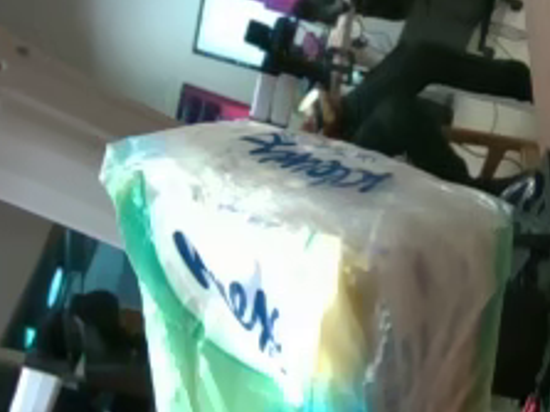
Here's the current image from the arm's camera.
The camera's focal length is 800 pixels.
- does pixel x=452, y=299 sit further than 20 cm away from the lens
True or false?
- false
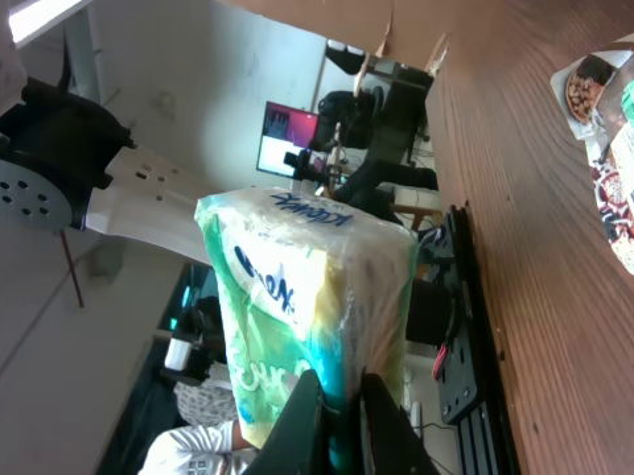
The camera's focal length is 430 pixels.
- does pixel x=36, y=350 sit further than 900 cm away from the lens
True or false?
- false
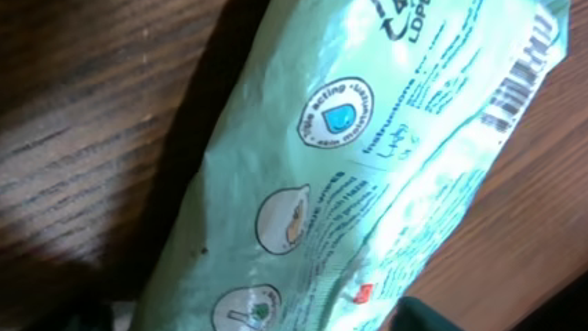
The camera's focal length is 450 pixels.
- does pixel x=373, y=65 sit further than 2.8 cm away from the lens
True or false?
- true
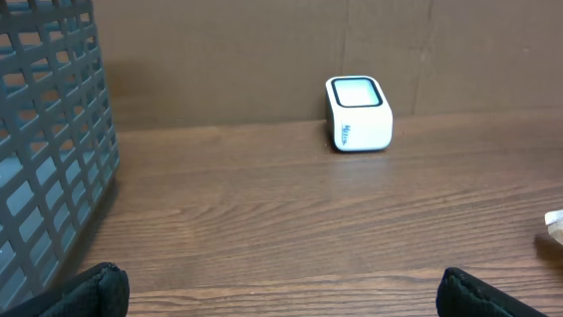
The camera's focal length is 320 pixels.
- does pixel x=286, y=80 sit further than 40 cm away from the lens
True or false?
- true
